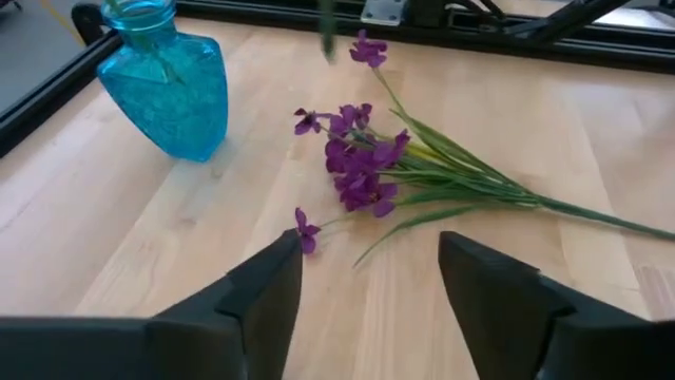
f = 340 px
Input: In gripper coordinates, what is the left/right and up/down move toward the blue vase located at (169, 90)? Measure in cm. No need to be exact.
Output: left: 13 centimeters and up: 4 centimeters
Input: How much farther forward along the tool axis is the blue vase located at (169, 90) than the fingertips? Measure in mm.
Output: 157 millimeters
